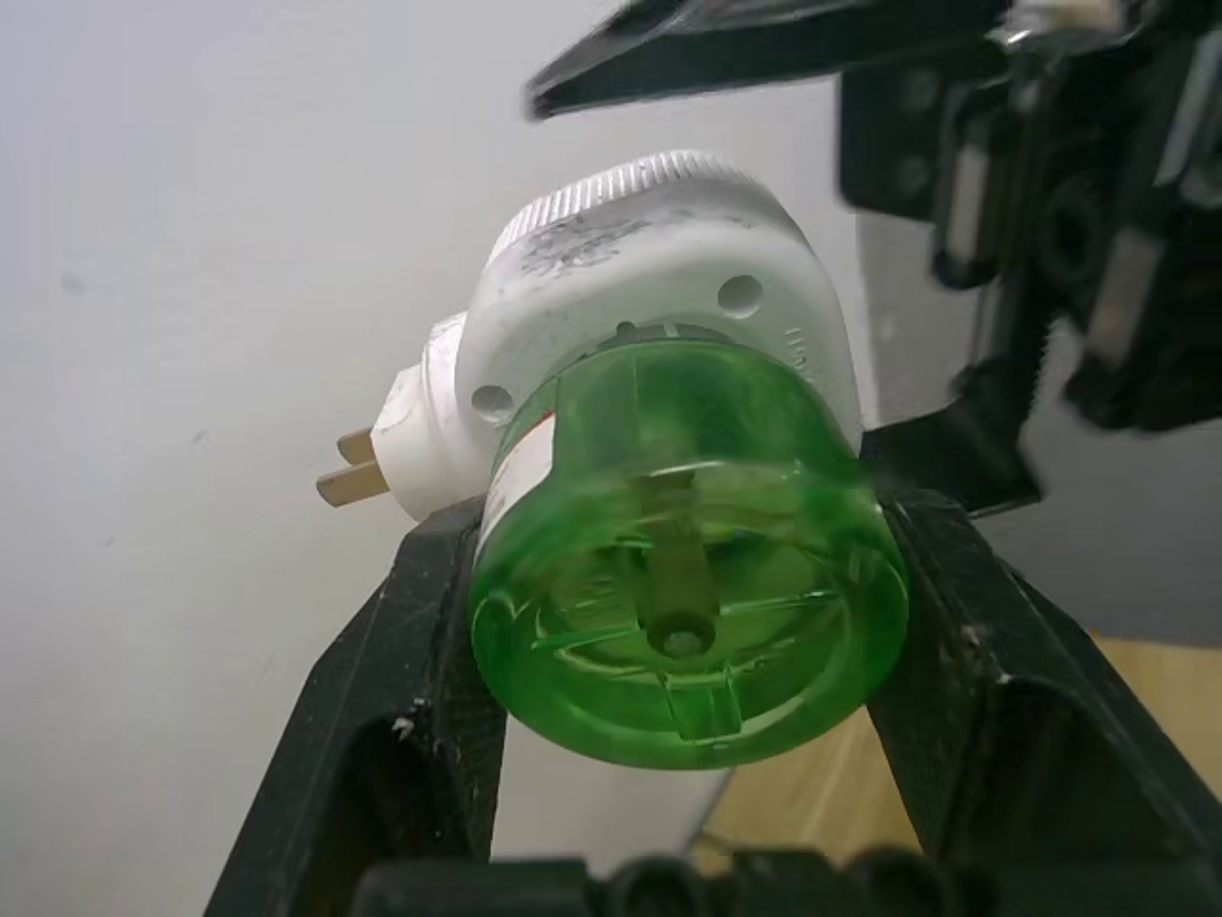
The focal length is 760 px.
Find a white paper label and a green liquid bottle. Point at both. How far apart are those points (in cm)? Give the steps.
White paper label: at (524, 469), depth: about 7.5 cm
Green liquid bottle: at (690, 593), depth: about 7.0 cm
Difference across the image: about 2.0 cm
Depth difference = 7.5 - 7.0 = 0.5 cm
Total distance = sqrt(difference across the image^2 + depth difference^2) = sqrt(2.0^2 + 0.5^2) = 2.1 cm
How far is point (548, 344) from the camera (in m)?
0.095
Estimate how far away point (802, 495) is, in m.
0.065
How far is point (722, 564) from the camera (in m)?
0.070
